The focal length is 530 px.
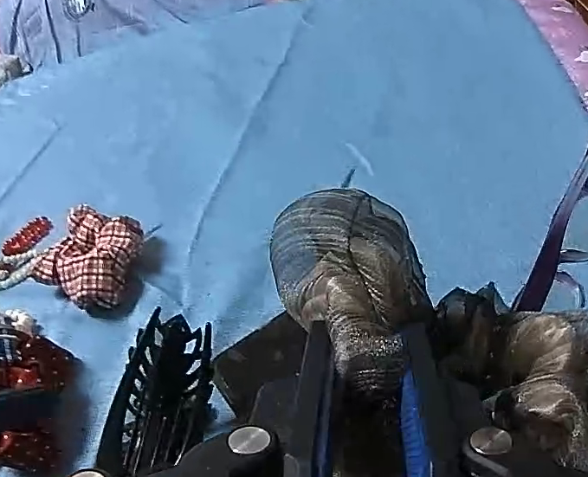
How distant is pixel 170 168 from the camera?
46.1 centimetres

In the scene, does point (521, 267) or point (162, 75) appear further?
point (162, 75)

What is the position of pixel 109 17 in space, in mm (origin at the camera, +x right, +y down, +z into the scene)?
(-698, -788, 1748)

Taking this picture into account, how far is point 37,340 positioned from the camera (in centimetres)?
29.0

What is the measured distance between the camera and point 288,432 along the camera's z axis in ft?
0.282

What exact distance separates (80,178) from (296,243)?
1.390 ft

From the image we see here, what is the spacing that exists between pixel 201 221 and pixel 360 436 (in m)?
0.295

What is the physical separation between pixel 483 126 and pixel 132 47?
2.044 ft

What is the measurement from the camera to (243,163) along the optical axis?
0.434 meters

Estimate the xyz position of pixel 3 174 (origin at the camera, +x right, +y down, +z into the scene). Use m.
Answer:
(-0.352, -0.069, 0.566)

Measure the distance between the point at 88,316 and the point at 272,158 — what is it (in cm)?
19.0

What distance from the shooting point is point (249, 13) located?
744mm

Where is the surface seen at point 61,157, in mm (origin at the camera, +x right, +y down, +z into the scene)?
(-263, -85, 549)

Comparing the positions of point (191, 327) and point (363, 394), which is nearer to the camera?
point (363, 394)

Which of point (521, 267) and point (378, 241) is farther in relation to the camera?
point (521, 267)

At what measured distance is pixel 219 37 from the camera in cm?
70.0

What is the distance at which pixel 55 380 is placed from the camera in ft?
0.936

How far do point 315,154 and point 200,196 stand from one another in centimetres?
9.6

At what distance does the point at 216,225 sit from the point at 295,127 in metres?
0.126

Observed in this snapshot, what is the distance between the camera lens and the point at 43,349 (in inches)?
11.36

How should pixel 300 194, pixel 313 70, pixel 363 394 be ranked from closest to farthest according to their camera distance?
pixel 363 394, pixel 300 194, pixel 313 70

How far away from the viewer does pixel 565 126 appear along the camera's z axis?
13.79 inches

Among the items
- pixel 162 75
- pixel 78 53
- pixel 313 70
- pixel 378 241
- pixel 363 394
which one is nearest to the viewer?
pixel 363 394
